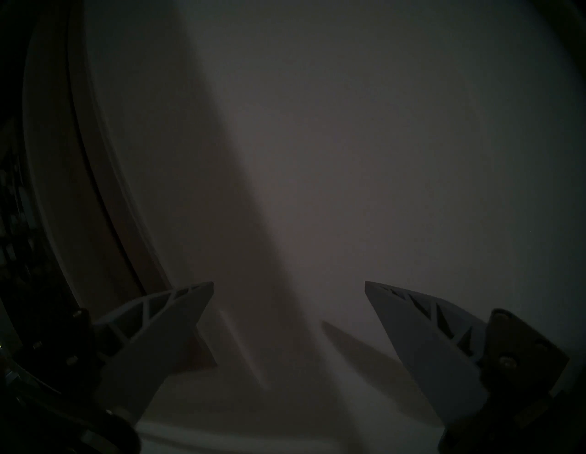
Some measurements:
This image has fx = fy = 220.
<question>What depth does the camera see the surface at (109, 319) at? In mm, please.</question>
<answer>60 millimeters</answer>
<question>Is the surface at (432, 96) at a shallower depth than the surface at (493, 302)? Reply YES or NO.</question>
<answer>YES</answer>
<question>Which one is deeper in the image, the surface at (301, 129) or the surface at (151, 416)?</question>
<answer>the surface at (151, 416)</answer>
<question>Say the depth of the surface at (137, 127). In mm, please.</question>
<answer>143 millimeters</answer>
<question>depth from camera for the surface at (237, 345)
In mm, please.</question>
<answer>170 millimeters</answer>
<question>For the log: distance between the surface at (137, 127) and the surface at (151, 416)? In mm, please.</question>
<answer>295 millimeters</answer>
<question>distance the surface at (432, 96) and the surface at (493, 302)
In mm, please.</question>
<answer>164 millimeters</answer>
